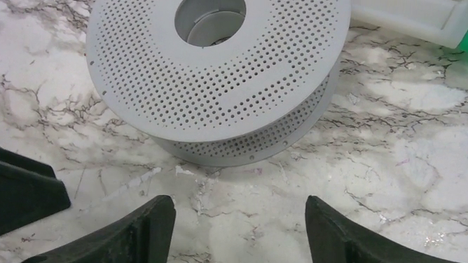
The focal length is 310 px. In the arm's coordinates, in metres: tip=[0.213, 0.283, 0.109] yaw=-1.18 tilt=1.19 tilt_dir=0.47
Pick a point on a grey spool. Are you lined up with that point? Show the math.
Grey spool: pixel (213, 66)
Where the gripper would land if it went straight down: (266, 225)
Error right in the picture ≈ -0.025 m
Error up in the picture ≈ 0.100 m
Picture right, in the arm's axes = (cos(yaw), sin(yaw)) = (cos(-1.18), sin(-1.18)) = (0.381, -0.925)
Picture up, in the arm's axes = (-sin(yaw), cos(yaw)) = (0.925, 0.381)
Move = error right · picture right + error up · picture up = -0.025 · (0.381, -0.925) + 0.100 · (0.925, 0.381) = (0.083, 0.061) m
New position = tip + move = (0.213, 0.283) + (0.083, 0.061) = (0.296, 0.344) m
Distance to move = √(0.083² + 0.061²) = 0.103 m
Lined up (within 0.02 m)? 0.103 ≥ 0.02, so no
